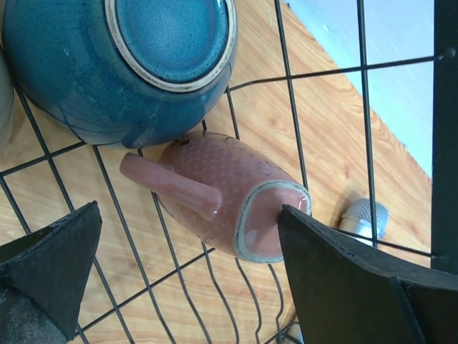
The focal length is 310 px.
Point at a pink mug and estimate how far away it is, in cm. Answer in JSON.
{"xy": [222, 190], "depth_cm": 15.2}
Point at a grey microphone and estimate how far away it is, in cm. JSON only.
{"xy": [356, 223], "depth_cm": 35.9}
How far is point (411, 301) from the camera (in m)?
0.061
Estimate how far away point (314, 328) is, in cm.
10.7
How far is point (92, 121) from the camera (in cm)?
14.3
